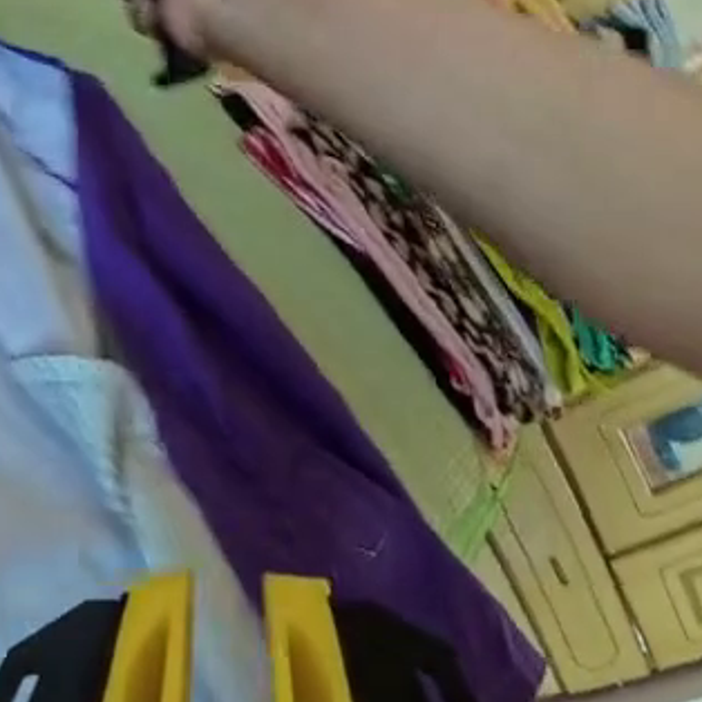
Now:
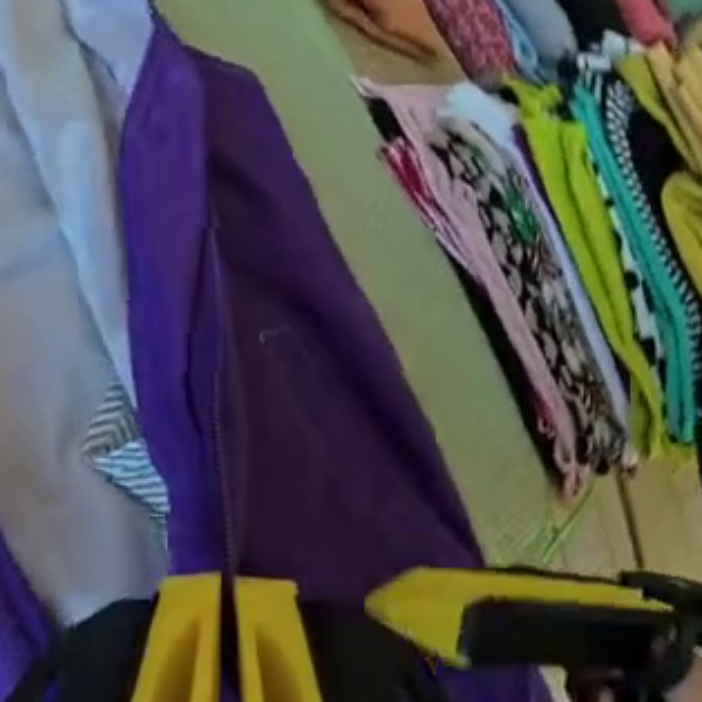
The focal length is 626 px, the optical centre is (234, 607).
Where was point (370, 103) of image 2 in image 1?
[223, 99]
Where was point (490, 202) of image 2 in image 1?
[360, 172]
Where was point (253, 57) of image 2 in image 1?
[100, 68]
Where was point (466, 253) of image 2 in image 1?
[344, 226]
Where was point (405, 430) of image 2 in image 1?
[309, 400]
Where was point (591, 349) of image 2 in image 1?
[490, 298]
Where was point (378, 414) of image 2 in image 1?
[278, 388]
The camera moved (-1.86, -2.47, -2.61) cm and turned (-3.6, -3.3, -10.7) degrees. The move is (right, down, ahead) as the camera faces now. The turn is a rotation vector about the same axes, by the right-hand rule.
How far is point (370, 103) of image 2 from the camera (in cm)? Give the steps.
In image 1: (223, 99)
Lens distortion: too large to triangulate
Estimated depth ≈ 52.0 cm
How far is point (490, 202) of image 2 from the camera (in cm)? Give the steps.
In image 1: (360, 172)
Lens distortion: too large to triangulate
Estimated depth ≈ 51.4 cm
